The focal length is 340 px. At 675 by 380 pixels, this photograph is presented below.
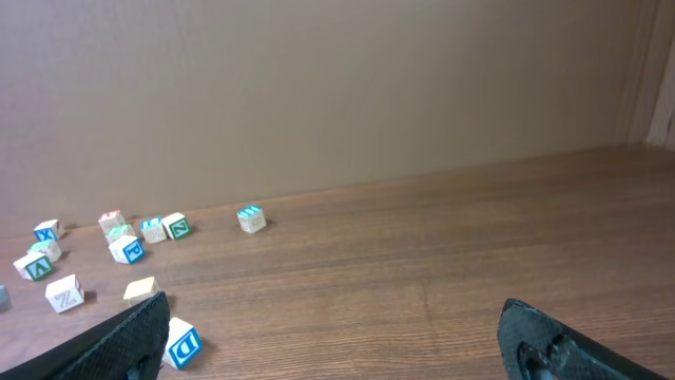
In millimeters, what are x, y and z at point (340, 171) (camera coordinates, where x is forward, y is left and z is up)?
(625, -11, 31)

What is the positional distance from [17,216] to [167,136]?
0.355 meters

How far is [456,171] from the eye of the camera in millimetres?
620

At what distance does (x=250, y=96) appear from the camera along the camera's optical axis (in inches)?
22.33

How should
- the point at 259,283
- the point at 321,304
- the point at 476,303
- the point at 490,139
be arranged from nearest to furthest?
the point at 476,303 < the point at 321,304 < the point at 259,283 < the point at 490,139

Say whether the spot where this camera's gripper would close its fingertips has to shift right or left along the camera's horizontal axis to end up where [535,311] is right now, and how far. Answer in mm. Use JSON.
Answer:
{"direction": "right", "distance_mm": 48}

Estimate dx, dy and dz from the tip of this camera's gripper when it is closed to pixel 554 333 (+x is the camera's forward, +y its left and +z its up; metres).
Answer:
(-0.022, -0.047, 0.004)

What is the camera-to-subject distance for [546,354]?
74 millimetres

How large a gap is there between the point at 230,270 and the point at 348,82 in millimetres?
342

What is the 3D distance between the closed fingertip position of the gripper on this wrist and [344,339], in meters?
0.248

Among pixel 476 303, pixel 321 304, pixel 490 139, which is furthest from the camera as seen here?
pixel 490 139

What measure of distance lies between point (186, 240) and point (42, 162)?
1.062 ft

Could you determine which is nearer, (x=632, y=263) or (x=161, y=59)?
(x=632, y=263)

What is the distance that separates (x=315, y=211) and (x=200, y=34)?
330 millimetres

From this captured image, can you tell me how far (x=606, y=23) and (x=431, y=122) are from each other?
0.302 meters

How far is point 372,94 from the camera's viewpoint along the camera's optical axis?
57.0 centimetres

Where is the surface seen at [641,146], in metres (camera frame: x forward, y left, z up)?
(0.597, -0.542, 0.075)

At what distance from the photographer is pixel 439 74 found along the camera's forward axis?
559mm

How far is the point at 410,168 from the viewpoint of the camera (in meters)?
0.626

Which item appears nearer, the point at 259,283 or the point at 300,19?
the point at 259,283

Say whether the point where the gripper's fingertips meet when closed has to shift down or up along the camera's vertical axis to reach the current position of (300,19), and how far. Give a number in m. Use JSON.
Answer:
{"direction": "up", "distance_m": 0.294}

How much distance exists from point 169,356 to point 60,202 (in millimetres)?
511

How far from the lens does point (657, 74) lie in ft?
1.852

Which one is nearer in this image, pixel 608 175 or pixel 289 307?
pixel 289 307

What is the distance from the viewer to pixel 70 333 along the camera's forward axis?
383 millimetres

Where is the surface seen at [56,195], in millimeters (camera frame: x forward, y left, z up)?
(635, 521, -13)

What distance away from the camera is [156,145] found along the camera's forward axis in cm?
59.9
